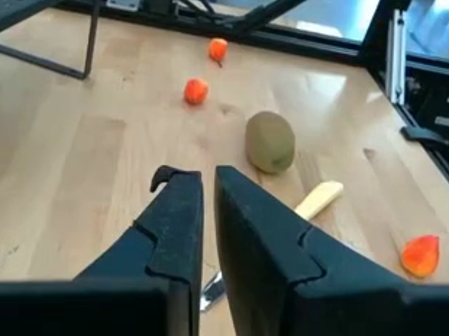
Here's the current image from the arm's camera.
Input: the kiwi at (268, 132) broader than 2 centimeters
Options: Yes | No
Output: Yes
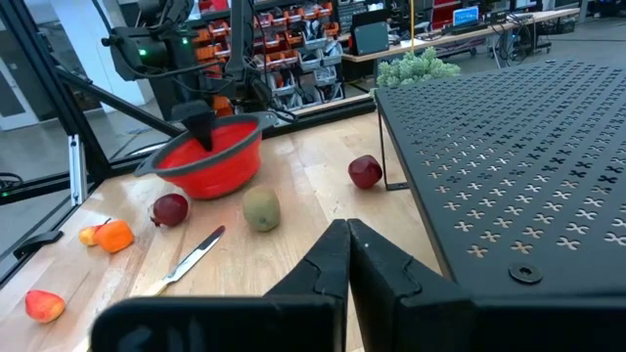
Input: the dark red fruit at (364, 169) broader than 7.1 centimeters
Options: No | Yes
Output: No
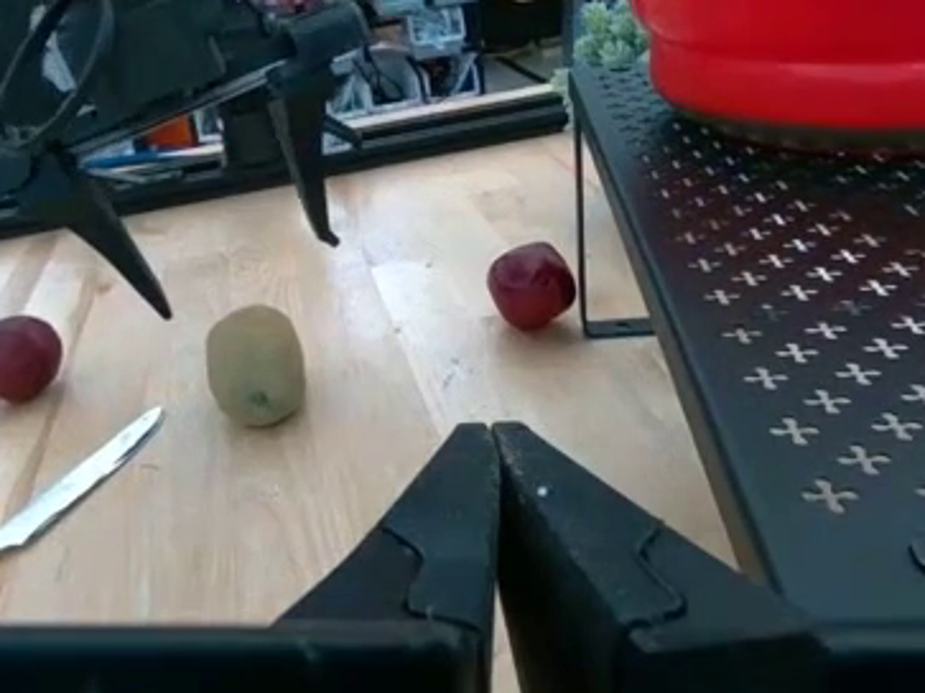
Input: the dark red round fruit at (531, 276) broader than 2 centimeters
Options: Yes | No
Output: Yes
